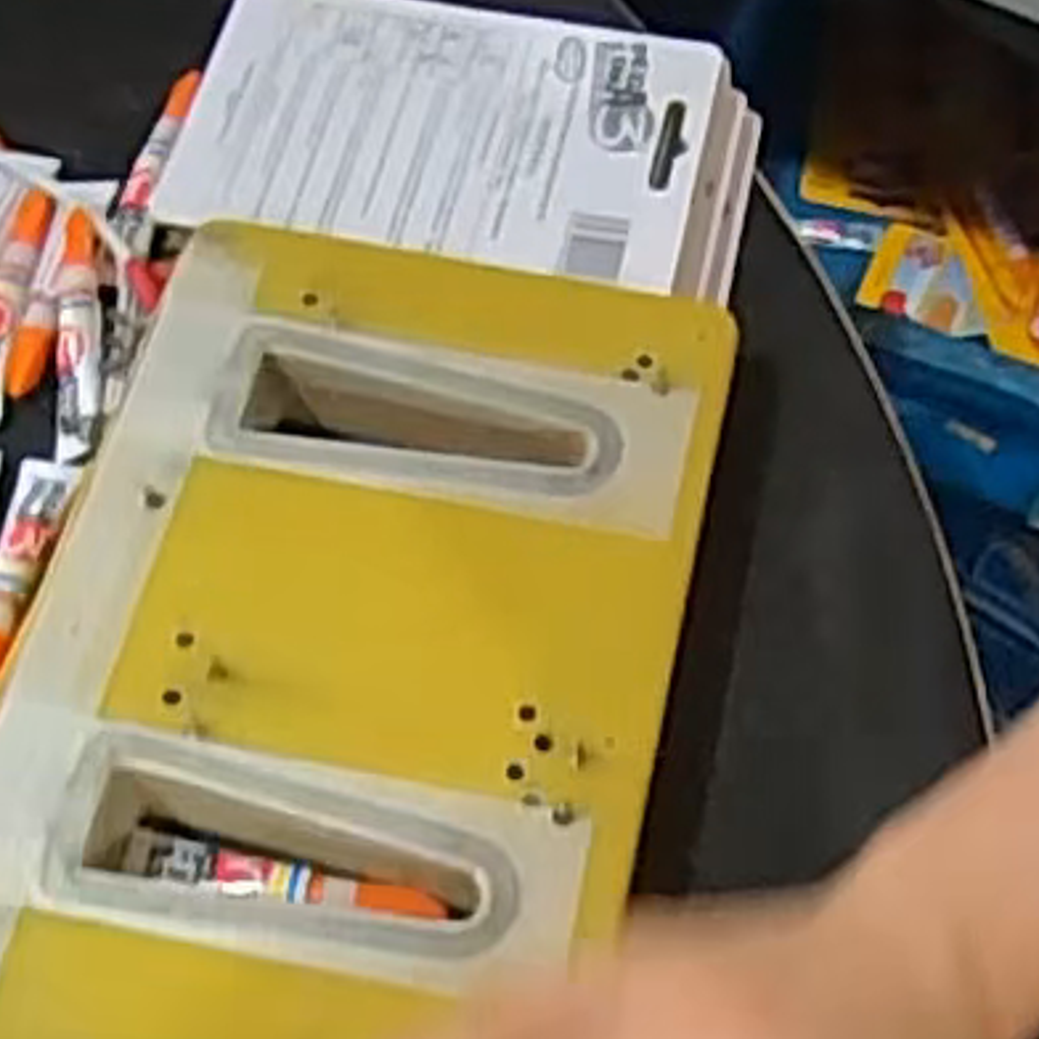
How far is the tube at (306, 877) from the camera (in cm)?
43.6
